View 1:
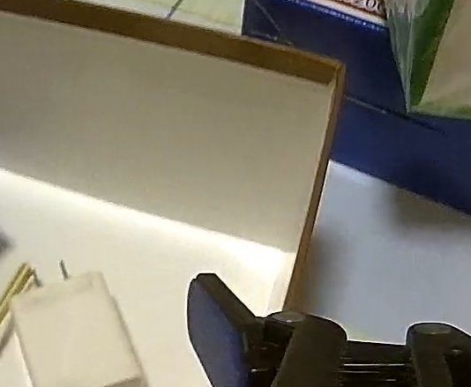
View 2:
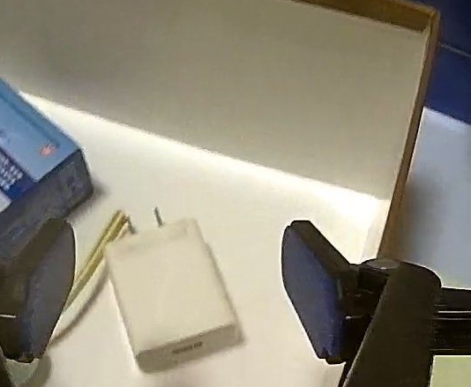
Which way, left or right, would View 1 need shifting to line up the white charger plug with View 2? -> right
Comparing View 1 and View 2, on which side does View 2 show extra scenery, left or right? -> left
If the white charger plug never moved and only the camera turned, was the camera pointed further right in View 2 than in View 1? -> no
